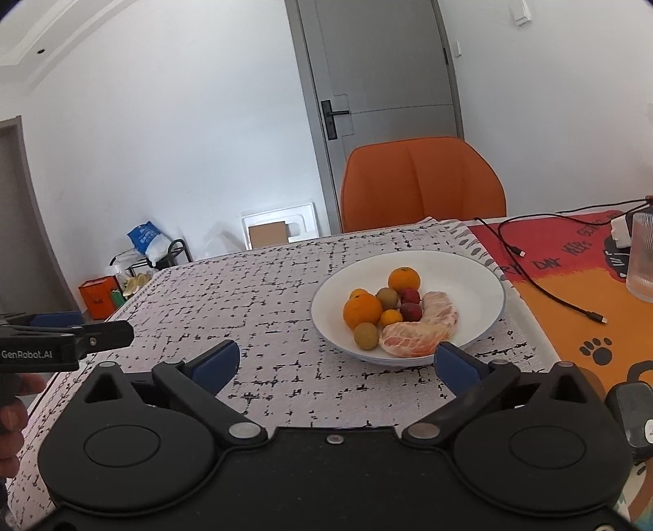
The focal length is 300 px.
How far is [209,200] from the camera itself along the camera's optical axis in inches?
71.15

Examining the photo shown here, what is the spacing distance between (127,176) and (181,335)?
198.7cm

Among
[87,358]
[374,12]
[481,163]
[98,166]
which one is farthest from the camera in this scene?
[98,166]

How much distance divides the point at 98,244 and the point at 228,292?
2290 mm

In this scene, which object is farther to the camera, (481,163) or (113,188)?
(113,188)

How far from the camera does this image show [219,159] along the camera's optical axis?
1.690 meters

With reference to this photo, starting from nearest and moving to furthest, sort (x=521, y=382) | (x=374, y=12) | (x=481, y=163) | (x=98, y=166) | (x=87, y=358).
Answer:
(x=521, y=382), (x=87, y=358), (x=481, y=163), (x=374, y=12), (x=98, y=166)

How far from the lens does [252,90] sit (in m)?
1.507

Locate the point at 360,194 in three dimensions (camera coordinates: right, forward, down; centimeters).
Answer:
(6.5, 77.0, -19.6)

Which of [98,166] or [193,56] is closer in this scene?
[193,56]

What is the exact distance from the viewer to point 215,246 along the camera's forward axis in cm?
175.2

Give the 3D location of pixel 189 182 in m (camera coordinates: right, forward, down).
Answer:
(-0.935, 1.754, -0.567)

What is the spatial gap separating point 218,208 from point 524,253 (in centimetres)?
180.1

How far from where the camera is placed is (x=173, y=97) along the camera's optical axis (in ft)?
4.924

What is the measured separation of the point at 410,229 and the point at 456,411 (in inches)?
20.94

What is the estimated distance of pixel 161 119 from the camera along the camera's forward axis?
156.0cm

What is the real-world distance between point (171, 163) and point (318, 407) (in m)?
1.968

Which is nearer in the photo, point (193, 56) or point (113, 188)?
point (193, 56)

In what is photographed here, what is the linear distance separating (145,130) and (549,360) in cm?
223.1

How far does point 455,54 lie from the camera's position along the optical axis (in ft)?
4.254

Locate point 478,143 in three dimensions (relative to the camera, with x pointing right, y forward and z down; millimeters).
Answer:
(766, 1397, -677)

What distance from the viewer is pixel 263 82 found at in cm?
148.4

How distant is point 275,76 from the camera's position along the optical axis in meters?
1.469
